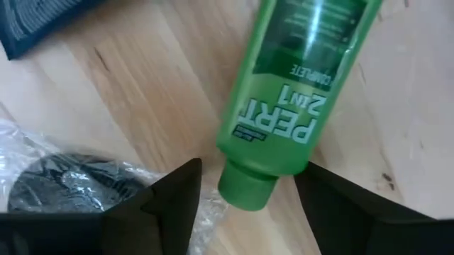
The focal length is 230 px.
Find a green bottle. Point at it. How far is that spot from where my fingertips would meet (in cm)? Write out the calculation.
Where the fingertips would meet: at (249, 167), depth ≈ 10.9 cm
Green bottle: at (298, 92), depth ≈ 7.3 cm
Ahead = object depth - fingertip depth = 7.3 - 10.9 = -3.6 cm
Right of the fingertips ≈ 1.2 cm
Down from the fingertips ≈ -3.0 cm
Straight-line distance = sqrt(ahead^2 + right^2 + down^2) = sqrt((-3.6)^2 + 1.2^2 + (-3.0)^2) = 4.8 cm
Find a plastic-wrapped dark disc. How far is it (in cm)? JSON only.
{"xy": [64, 185], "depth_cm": 10.9}
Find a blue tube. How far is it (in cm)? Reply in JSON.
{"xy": [42, 20], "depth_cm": 9.1}
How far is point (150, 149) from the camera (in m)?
0.106
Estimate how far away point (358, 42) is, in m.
0.070
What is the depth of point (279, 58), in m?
0.072
